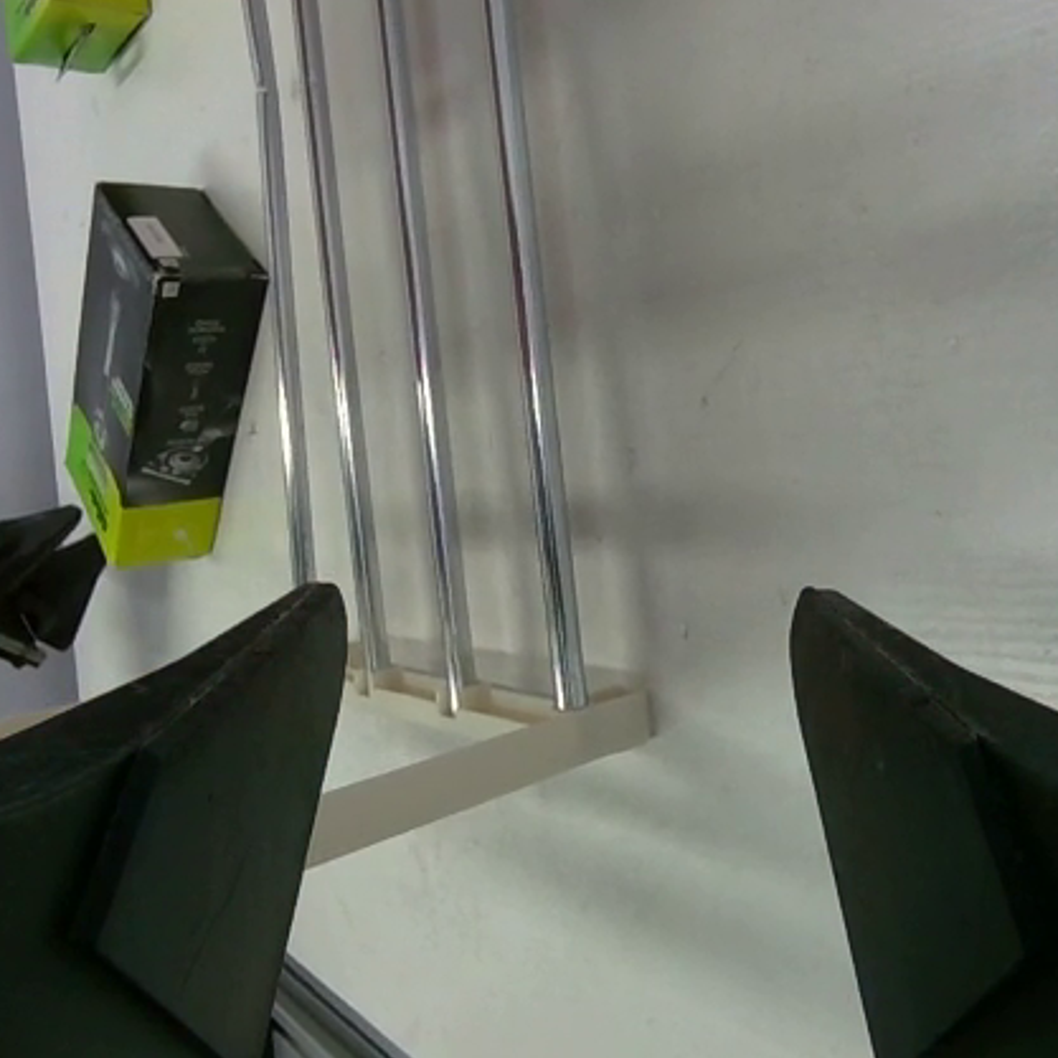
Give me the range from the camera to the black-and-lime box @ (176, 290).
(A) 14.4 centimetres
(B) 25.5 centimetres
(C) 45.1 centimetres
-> C
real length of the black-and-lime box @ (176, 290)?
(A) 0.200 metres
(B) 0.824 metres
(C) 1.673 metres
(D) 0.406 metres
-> A
